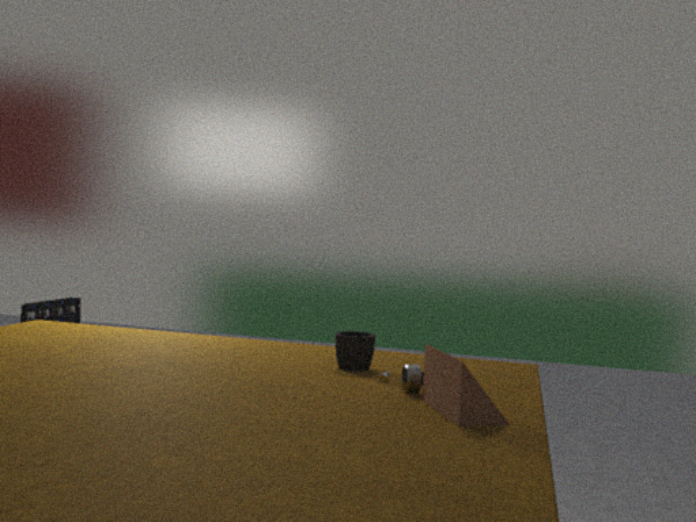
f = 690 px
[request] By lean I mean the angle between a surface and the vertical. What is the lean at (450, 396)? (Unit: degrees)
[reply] 0
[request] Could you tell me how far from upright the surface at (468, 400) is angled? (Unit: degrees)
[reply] 0
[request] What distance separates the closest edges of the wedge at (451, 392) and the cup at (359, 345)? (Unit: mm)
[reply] 133
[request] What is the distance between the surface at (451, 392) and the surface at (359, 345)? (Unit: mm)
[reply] 205
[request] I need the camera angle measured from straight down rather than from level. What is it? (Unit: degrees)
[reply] 87
